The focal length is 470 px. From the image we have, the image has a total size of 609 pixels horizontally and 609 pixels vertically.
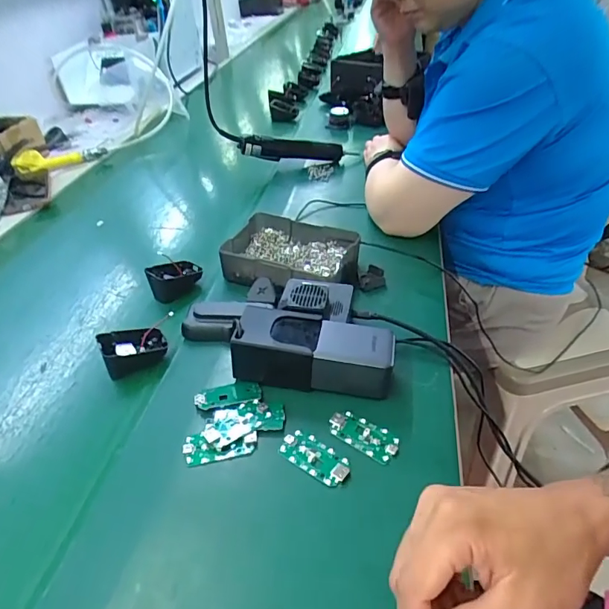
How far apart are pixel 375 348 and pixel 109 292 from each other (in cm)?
38.1

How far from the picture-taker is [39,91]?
4.302 ft

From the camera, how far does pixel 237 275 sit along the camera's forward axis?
0.60 m

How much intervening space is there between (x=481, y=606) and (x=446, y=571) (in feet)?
0.08

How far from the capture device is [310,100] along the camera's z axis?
129.4cm

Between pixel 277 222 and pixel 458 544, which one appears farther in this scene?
pixel 277 222

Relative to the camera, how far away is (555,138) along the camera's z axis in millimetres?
568

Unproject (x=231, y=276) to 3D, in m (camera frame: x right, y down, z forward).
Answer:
(-0.096, -0.036, 0.608)

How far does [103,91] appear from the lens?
132.3 cm

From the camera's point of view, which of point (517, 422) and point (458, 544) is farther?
point (517, 422)

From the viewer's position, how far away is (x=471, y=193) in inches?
24.71

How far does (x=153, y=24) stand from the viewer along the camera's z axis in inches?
55.56

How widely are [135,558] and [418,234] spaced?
0.54m

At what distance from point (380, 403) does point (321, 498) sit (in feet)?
0.36

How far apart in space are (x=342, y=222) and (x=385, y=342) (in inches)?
14.92

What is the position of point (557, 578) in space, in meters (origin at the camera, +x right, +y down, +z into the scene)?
(0.124, 0.134, 0.228)

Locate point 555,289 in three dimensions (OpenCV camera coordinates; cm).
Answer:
(40.1, -2.3, 74.5)

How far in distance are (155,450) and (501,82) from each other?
54.6 centimetres

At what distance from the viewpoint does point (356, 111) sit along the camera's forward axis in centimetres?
109.4

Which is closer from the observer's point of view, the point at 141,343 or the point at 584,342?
the point at 141,343

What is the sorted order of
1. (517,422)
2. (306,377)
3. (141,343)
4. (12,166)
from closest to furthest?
(306,377) → (141,343) → (517,422) → (12,166)

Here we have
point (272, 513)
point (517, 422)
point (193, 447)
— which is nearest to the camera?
point (272, 513)

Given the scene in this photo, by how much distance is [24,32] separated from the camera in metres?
1.22
